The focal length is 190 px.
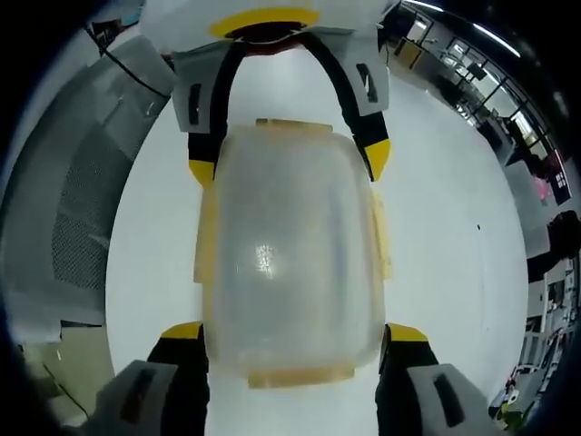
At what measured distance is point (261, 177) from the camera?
0.149 meters

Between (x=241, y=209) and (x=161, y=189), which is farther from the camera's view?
(x=161, y=189)

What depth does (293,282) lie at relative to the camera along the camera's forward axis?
0.432 ft

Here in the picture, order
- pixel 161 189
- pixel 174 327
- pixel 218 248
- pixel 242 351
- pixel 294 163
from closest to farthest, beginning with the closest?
1. pixel 174 327
2. pixel 242 351
3. pixel 218 248
4. pixel 294 163
5. pixel 161 189

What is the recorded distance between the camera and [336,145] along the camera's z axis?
16.3cm

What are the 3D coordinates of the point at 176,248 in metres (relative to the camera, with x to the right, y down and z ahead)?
(-0.114, 0.018, 0.163)

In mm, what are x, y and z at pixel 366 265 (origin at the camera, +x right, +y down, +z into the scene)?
(58, 28, 142)

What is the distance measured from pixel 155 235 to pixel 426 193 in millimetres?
356

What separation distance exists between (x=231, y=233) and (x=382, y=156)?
128mm

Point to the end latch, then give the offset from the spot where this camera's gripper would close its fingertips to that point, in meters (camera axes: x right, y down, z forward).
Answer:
(300, 374), offset (-0.005, 0.043, -0.024)

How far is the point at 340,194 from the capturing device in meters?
0.155

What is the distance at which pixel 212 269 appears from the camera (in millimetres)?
128

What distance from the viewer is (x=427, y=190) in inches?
9.27

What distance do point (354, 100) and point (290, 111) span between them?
7.05 inches

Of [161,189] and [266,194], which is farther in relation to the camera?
[161,189]

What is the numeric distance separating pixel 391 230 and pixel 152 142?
0.338 meters

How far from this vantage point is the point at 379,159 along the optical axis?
127 mm

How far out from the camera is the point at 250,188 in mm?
146
